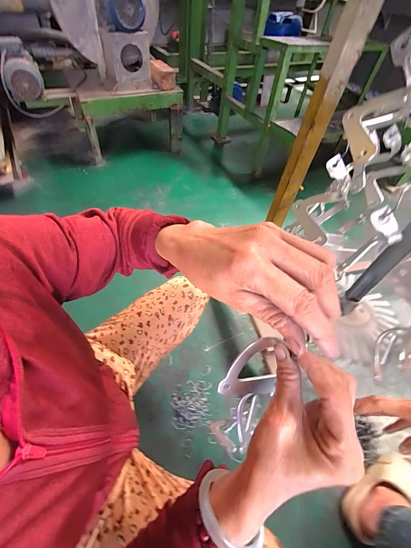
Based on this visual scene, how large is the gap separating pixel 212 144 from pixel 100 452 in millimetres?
1870

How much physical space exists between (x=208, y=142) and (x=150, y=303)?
1.602 meters

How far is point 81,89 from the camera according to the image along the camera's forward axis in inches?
51.02

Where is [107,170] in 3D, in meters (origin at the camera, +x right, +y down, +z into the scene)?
(-0.607, -0.645, 1.482)

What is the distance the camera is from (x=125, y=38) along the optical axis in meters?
1.118

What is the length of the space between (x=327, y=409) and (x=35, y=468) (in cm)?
22.3

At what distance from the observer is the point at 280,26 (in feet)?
6.484

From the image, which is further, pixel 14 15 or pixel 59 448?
pixel 14 15

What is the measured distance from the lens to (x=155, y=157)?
164.0cm

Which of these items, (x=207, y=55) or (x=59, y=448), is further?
(x=207, y=55)

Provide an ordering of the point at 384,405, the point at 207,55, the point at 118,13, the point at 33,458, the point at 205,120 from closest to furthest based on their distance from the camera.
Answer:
the point at 33,458, the point at 384,405, the point at 118,13, the point at 205,120, the point at 207,55

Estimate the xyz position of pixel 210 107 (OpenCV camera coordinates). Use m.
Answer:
(0.032, -1.474, 2.135)

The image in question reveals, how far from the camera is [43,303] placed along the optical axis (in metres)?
0.240

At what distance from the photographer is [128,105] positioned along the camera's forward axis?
1262 millimetres

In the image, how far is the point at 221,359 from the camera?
2.754ft

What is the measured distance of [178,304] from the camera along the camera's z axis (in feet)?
1.839

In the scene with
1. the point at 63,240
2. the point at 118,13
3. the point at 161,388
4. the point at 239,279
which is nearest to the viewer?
the point at 239,279

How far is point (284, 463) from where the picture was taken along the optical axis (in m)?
0.186

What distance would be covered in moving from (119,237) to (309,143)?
1.159 feet

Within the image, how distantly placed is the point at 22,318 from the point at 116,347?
14.28 inches

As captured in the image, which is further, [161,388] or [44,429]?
[161,388]

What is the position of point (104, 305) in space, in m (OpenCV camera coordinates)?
(-0.393, 0.116, 0.950)

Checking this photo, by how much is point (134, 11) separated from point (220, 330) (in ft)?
4.521
